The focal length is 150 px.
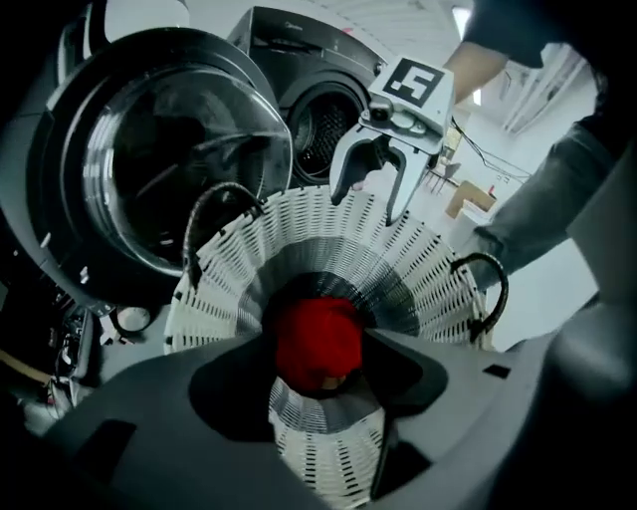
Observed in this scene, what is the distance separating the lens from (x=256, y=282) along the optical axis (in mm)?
290

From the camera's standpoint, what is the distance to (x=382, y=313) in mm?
392

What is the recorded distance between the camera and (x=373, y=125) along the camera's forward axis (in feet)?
0.469

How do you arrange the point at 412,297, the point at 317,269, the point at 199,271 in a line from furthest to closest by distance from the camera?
the point at 317,269 > the point at 412,297 > the point at 199,271

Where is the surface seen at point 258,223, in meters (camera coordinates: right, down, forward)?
(-0.094, -0.052, 0.221)

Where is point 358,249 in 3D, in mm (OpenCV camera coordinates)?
(111, -20, 403)

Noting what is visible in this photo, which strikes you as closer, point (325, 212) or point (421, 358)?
point (421, 358)

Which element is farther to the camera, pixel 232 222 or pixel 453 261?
pixel 453 261

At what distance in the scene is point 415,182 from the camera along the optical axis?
5.45 inches

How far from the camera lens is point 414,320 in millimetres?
287

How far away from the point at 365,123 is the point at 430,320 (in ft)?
1.164

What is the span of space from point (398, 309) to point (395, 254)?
0.463ft

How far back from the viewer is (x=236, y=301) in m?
0.229

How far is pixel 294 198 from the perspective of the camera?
0.872 feet

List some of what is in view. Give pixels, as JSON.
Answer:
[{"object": "washing machine", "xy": [318, 129]}]

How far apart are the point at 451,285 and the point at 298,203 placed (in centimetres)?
32.4

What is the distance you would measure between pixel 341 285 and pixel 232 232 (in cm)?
39.1

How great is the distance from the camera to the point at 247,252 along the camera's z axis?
0.745ft
